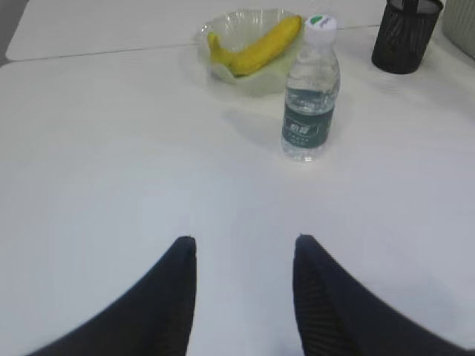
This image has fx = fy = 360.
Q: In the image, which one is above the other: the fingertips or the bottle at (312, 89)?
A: The bottle at (312, 89).
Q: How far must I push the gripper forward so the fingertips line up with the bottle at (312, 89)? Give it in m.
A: 0.298 m.
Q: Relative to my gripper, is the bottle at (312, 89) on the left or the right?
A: Right.
